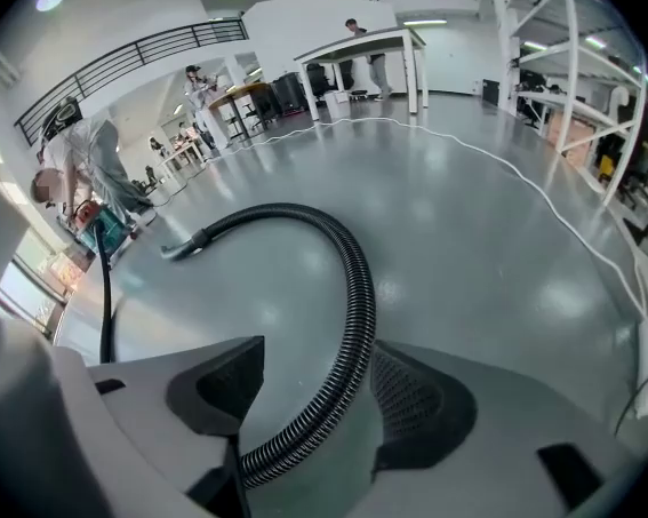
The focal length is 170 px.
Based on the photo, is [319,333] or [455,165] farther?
[455,165]

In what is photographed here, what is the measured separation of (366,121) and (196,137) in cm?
673.5

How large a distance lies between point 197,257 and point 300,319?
403mm

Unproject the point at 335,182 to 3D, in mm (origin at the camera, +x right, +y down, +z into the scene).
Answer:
(38, -246, 529)

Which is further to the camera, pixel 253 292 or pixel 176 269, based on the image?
pixel 176 269

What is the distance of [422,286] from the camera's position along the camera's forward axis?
0.822 ft

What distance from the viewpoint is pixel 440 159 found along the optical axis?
501 millimetres

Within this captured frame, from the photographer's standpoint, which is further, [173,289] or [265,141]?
[265,141]

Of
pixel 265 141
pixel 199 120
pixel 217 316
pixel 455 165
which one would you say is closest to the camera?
pixel 217 316

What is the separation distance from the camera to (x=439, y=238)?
298mm

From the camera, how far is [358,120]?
1.188 meters

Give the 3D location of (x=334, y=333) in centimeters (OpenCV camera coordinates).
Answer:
(1.5, 10.8, 24.0)

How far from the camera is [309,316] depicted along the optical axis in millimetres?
266

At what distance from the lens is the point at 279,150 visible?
103.8 cm

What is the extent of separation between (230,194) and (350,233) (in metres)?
0.673

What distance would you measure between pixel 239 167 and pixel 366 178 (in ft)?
3.227

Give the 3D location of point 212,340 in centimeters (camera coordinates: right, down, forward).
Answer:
(-20.7, 15.1, 26.9)

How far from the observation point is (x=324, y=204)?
460 mm

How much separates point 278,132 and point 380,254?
2230mm

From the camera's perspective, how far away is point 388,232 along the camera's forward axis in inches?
13.36

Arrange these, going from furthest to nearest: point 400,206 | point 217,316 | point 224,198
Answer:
1. point 224,198
2. point 400,206
3. point 217,316

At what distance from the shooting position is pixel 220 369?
73 mm

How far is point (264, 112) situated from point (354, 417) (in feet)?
18.117
